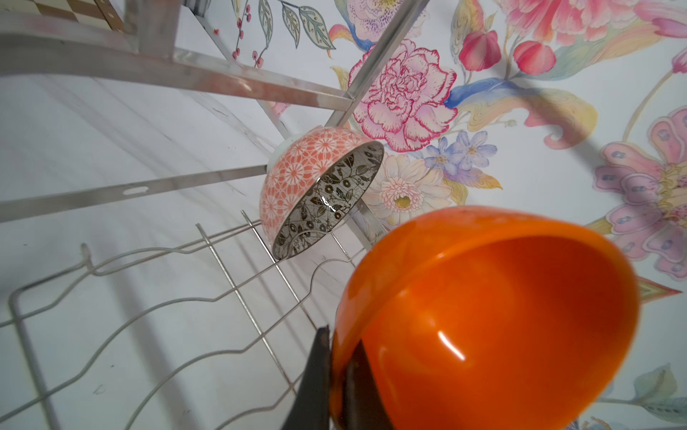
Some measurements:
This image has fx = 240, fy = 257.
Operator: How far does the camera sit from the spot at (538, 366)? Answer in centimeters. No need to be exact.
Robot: 11 centimeters
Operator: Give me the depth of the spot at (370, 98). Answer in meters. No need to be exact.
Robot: 0.36 meters
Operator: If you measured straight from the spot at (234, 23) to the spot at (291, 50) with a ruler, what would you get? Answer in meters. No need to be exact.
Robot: 0.15 meters
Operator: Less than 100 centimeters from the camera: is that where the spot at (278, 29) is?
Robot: yes
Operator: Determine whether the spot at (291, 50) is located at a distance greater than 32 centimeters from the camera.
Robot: yes
